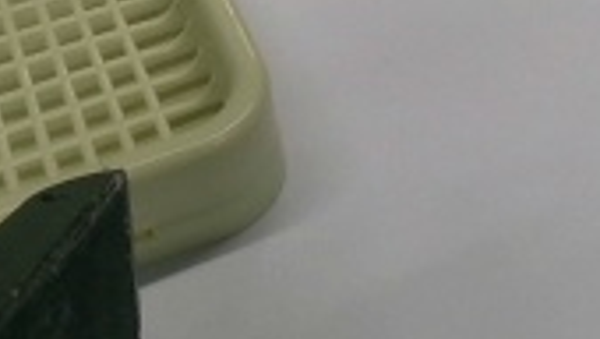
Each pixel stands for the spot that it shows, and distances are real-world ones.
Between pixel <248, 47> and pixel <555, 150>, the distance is 8.1 centimetres.
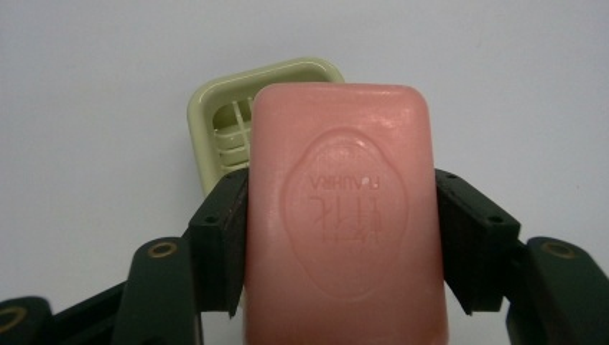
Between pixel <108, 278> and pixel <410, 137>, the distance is 16.1 centimetres.
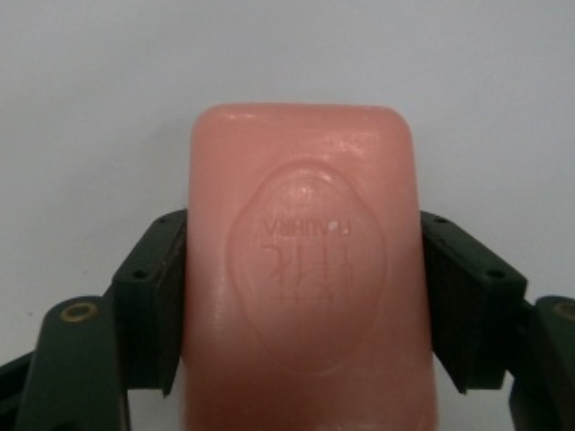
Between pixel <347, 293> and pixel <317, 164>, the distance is 2.7 centimetres.
